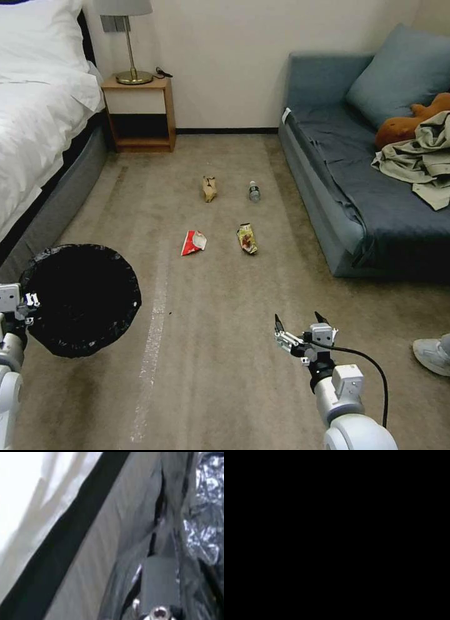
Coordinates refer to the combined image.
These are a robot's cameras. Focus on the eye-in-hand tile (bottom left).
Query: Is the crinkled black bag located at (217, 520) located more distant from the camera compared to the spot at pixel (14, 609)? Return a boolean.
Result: False
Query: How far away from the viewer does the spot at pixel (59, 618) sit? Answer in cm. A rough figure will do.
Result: 49 centimetres.
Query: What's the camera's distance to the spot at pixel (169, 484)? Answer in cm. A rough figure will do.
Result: 15 centimetres.
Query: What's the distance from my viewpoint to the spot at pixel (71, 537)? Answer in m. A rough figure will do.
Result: 0.52 metres.
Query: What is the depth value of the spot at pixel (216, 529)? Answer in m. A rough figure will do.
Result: 0.10 metres.
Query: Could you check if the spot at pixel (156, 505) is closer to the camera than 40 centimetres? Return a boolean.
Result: True
